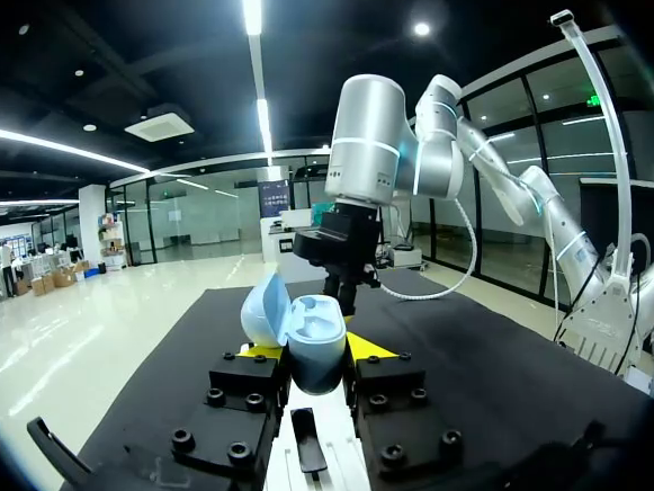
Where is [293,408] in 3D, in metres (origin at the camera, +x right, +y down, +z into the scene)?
(-0.037, 0.182, 0.218)

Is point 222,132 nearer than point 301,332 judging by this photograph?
No

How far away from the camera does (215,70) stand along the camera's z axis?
2.034m

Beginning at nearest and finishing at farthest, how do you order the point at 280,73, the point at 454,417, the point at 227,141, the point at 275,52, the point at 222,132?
the point at 454,417
the point at 275,52
the point at 280,73
the point at 222,132
the point at 227,141

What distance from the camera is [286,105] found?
3277mm

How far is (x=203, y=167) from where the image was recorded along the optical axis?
4.638 meters

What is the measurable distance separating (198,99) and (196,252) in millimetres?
3280

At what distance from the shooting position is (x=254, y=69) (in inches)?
72.77

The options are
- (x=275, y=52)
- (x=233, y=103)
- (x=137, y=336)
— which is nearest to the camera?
(x=137, y=336)

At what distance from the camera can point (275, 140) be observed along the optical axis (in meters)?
4.741

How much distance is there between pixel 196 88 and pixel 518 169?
13.433ft

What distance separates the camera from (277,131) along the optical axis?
429.2 cm

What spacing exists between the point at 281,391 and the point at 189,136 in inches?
191.70

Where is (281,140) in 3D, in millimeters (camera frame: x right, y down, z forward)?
(-983, -2310, 4782)

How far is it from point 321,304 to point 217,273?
152.01 inches

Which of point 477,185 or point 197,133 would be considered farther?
point 197,133

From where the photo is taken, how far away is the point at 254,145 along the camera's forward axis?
4.800 meters

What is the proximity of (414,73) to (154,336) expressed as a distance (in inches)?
166.55

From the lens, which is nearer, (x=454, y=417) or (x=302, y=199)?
(x=454, y=417)

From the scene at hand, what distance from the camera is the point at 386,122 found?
0.267 metres

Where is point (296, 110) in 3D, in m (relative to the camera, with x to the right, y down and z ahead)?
(-0.507, -2.270, 3.524)

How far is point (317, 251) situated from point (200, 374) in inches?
9.99

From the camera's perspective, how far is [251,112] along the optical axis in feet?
10.968
